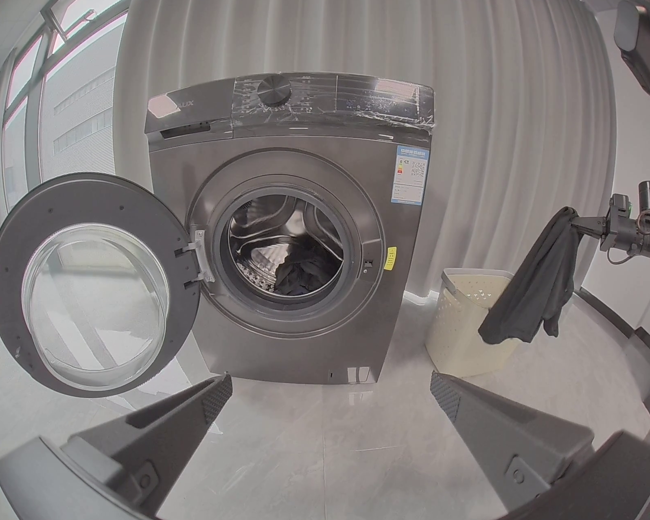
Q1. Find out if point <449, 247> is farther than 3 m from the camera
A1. No

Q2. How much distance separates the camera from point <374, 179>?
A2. Roughly 0.383 m

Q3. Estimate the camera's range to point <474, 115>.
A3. Roughly 0.761 m

